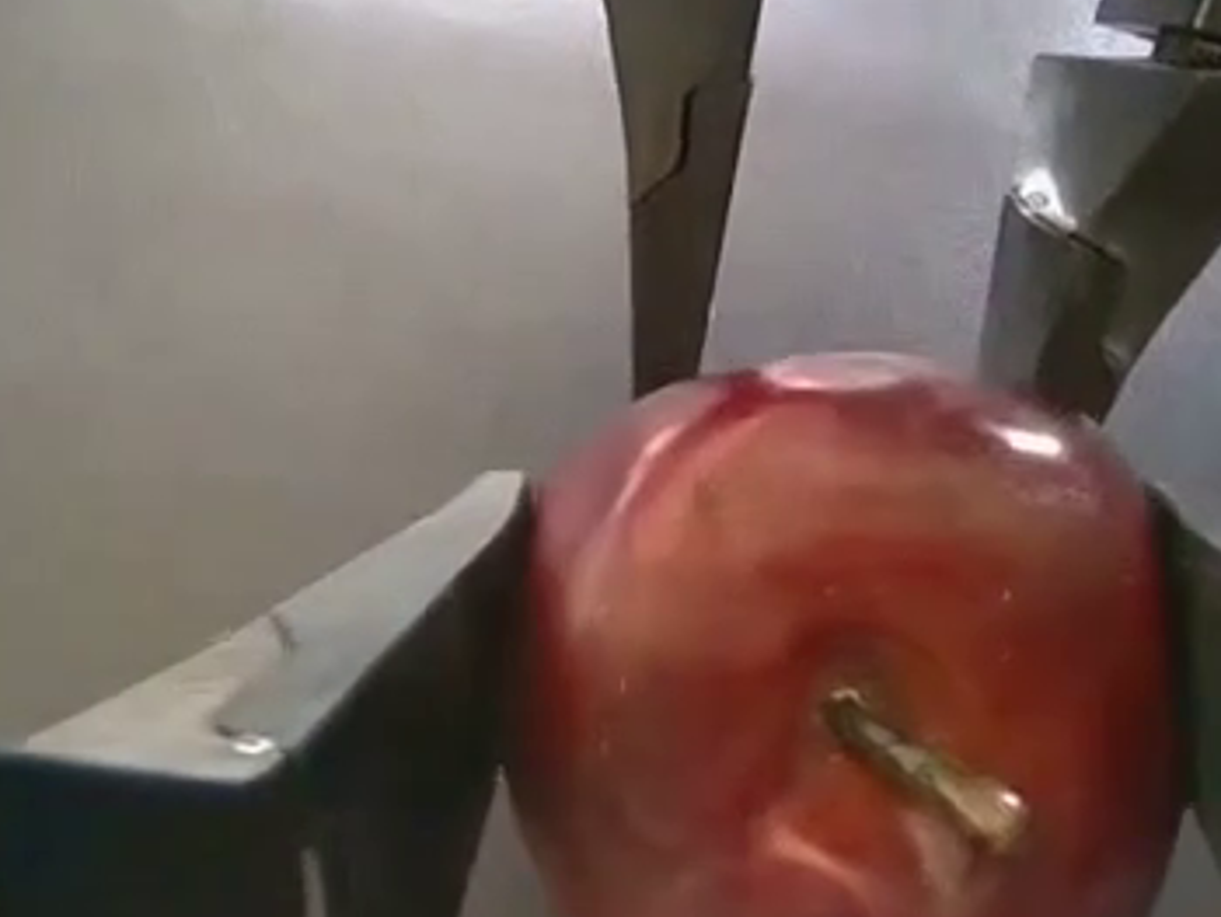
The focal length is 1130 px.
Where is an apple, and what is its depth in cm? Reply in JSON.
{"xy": [845, 758], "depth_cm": 8.4}
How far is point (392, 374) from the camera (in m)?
0.17
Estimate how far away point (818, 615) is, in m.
0.09
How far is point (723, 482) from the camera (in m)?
0.09
